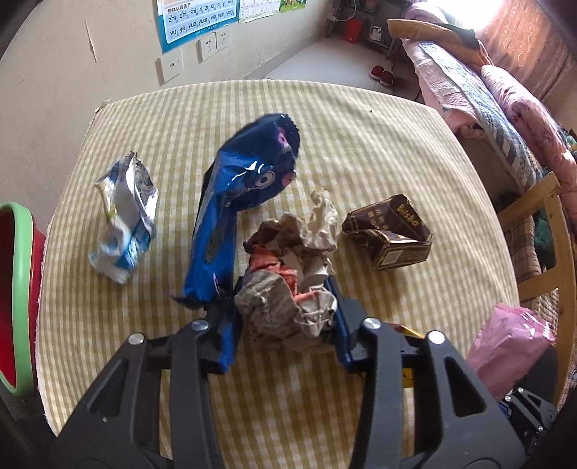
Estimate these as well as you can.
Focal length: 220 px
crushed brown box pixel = [390, 235]
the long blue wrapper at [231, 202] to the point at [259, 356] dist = 9.4 cm.
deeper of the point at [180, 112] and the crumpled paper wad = The point at [180, 112].
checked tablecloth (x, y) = [361, 137]
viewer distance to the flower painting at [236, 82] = No flower painting in view.
